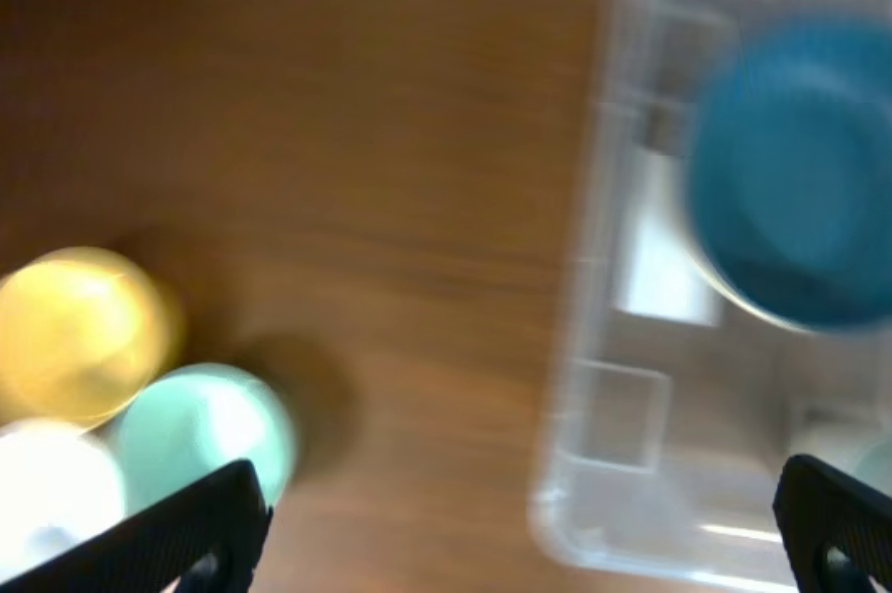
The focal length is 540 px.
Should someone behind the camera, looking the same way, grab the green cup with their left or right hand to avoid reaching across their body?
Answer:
Left.
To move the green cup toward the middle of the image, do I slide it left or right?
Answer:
Right.
